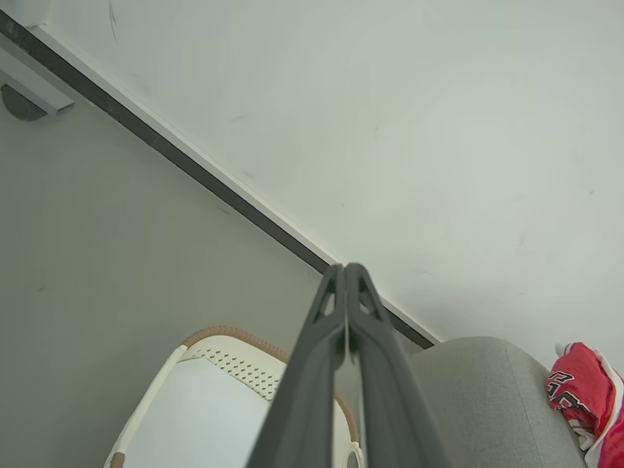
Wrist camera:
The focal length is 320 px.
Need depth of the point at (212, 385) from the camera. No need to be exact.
About 0.46 m.
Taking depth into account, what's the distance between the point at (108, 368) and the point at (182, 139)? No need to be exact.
About 0.47 m.
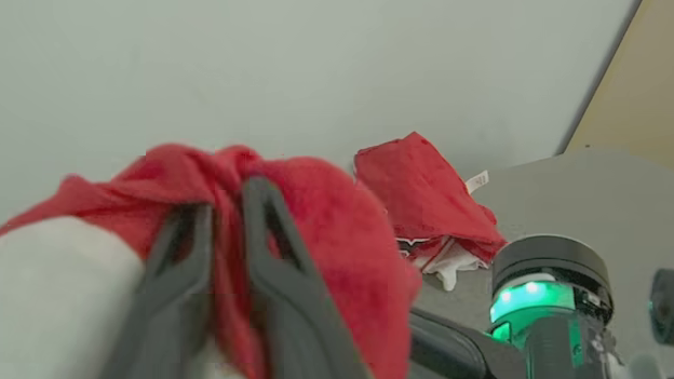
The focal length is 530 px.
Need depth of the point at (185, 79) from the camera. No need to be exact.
About 0.72 m.
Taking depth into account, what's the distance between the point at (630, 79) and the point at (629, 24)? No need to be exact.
About 0.26 m.
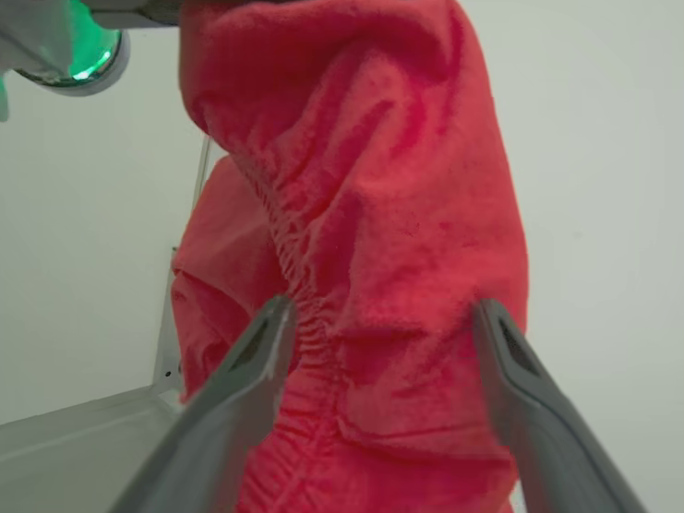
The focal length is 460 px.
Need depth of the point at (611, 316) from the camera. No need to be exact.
About 0.56 m.
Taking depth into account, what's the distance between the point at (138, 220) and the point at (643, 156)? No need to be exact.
About 0.73 m.
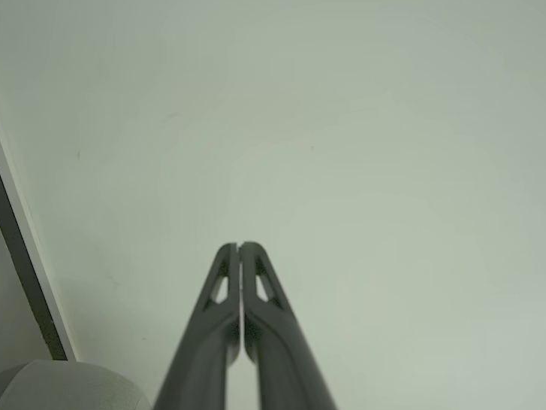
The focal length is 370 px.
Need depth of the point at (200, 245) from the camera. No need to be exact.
About 0.75 m.
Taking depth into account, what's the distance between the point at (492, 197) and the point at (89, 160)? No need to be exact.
About 0.75 m.
